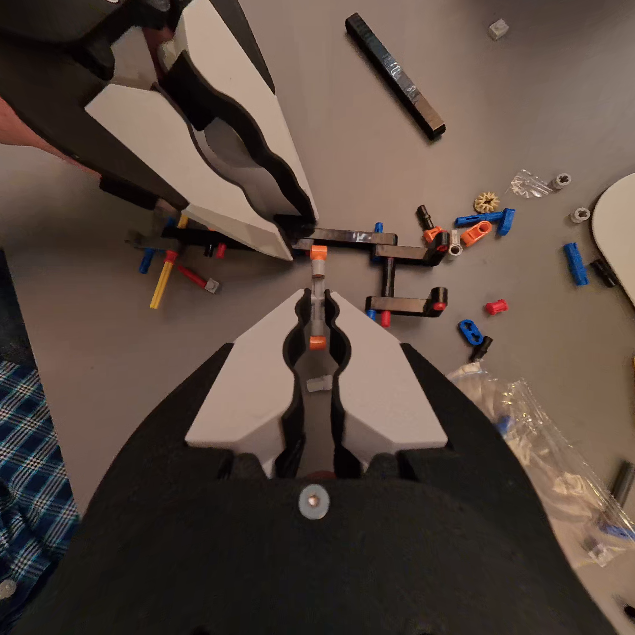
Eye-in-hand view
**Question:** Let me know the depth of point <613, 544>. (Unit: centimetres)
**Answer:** 13.1 cm.

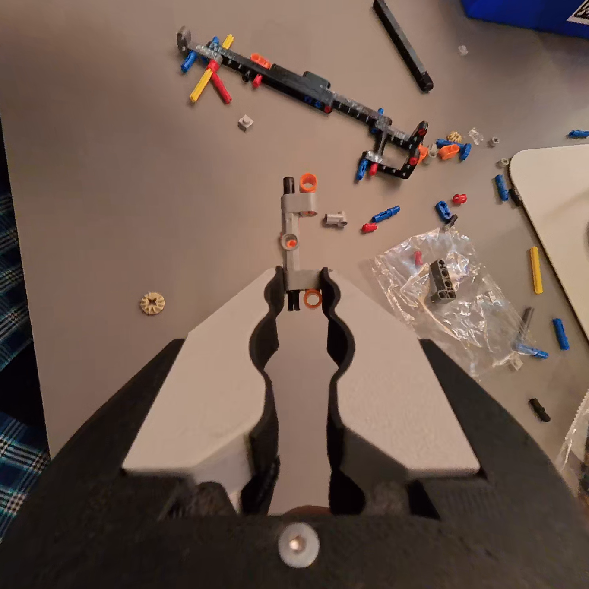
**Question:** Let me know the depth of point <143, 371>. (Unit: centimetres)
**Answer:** 8.3 cm.

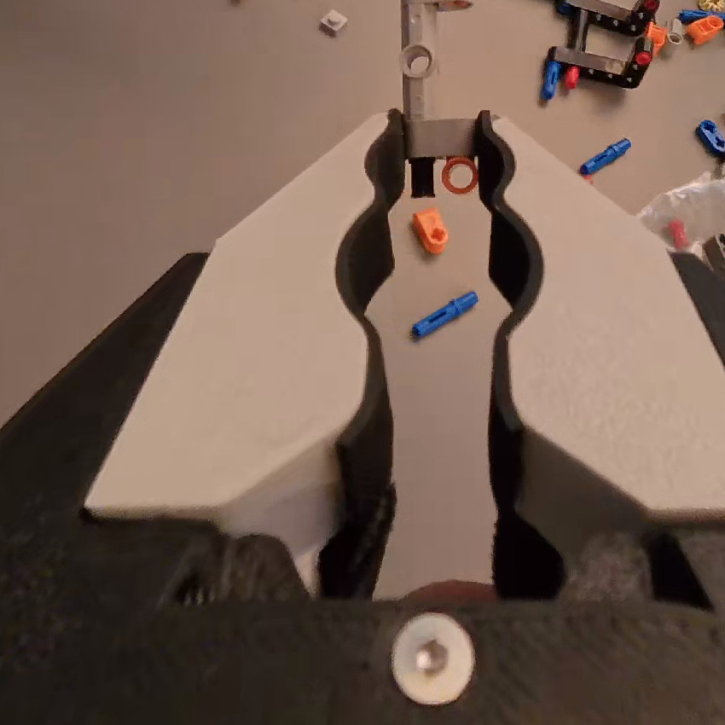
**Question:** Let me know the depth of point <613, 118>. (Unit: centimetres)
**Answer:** 25.5 cm.

